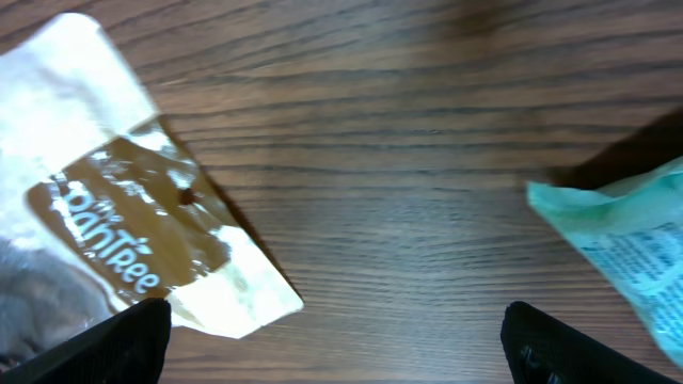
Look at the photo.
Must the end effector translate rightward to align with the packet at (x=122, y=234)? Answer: no
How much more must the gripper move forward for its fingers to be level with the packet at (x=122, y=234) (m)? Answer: about 0.065 m
